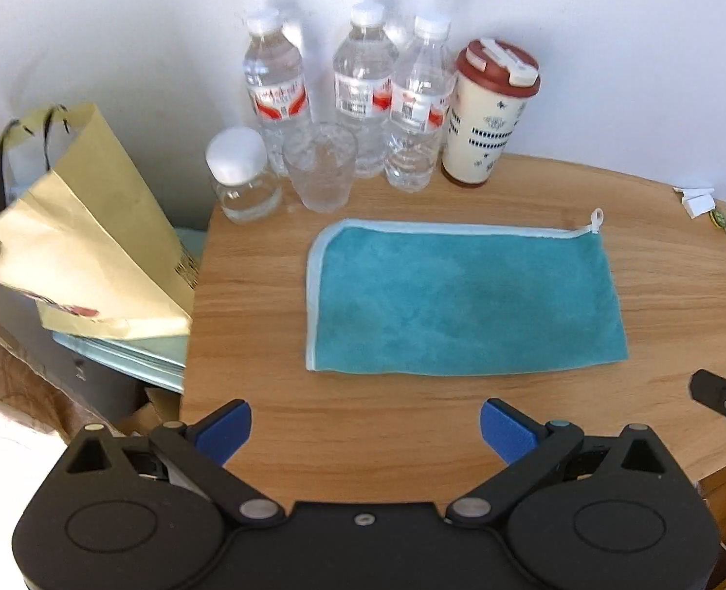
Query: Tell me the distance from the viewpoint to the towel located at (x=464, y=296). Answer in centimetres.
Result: 38.9 cm.
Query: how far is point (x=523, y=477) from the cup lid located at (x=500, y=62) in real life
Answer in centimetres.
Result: 34.3 cm.
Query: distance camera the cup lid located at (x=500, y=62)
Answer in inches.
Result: 10.7 in.
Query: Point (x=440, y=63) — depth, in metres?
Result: 0.285 m.
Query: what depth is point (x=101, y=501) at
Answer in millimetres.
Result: 48 mm.
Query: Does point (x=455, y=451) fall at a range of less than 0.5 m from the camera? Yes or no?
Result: Yes.
